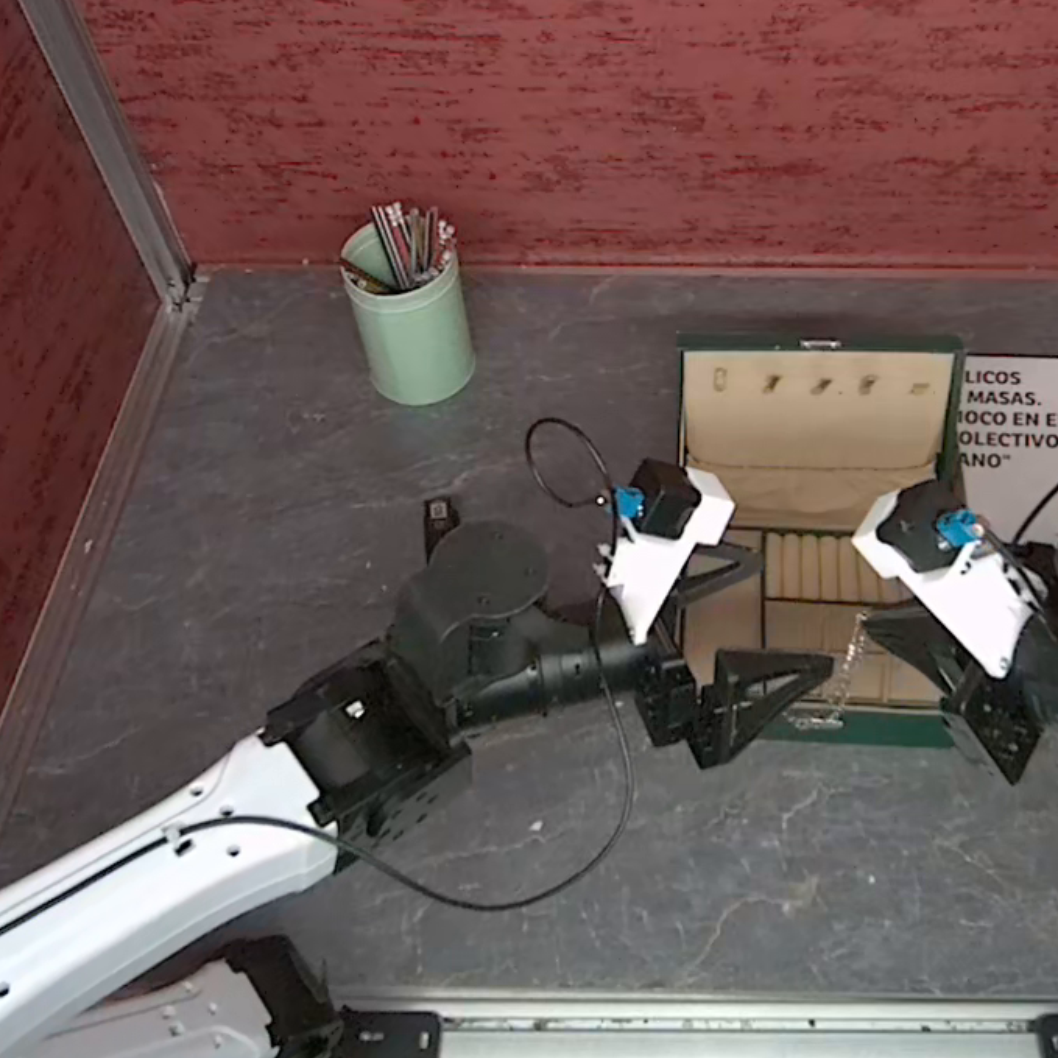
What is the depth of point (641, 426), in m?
1.10
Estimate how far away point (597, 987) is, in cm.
79.5
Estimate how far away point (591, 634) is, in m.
0.65
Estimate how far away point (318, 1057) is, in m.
0.66
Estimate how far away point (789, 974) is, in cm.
79.6
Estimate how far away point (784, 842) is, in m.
0.86
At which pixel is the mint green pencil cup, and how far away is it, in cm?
(418, 342), 105.7 cm
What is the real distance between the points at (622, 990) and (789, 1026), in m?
0.12
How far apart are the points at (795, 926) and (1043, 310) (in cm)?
68.8
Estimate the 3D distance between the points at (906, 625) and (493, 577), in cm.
21.3
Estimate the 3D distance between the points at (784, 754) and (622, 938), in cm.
18.4
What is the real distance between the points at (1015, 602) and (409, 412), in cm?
73.7
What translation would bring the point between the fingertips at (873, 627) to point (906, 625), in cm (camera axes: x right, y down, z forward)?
0.9, -1.0, -4.2
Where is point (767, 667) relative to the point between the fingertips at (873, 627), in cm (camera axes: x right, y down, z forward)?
-6.2, 1.3, -3.8
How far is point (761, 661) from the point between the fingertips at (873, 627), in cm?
7.5
